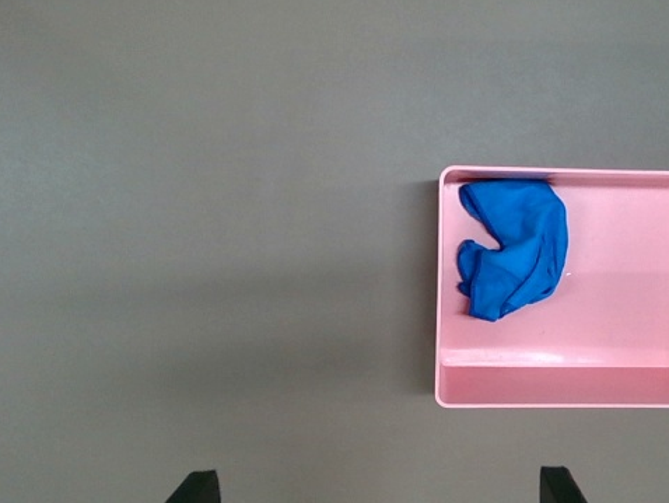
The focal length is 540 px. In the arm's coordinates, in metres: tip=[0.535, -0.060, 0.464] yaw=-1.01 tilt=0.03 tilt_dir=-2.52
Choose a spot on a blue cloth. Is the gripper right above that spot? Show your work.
Blue cloth: pixel (507, 278)
Going straight down, the gripper lands at: (402, 272)
Gap right in the picture ≈ 0.114 m
Gap up in the picture ≈ -0.002 m
Picture right, in the arm's axes = (cos(yaw), sin(yaw)) = (cos(-1.01), sin(-1.01)) = (0.532, -0.847)
Picture up, in the arm's axes = (-sin(yaw), cos(yaw)) = (0.847, 0.532)
Move = gap right * picture right + gap up * picture up = 0.114 * (0.532, -0.847) + (-0.002) * (0.847, 0.532) = (0.059, -0.098) m
Target = tip + move = (0.535, -0.060) + (0.059, -0.098) = (0.594, -0.158) m
Distance to move = sqrt(0.059^2 + (-0.098)^2) = 0.114 m
Lined up (within 0.02 m)? 0.114 >= 0.02, so no
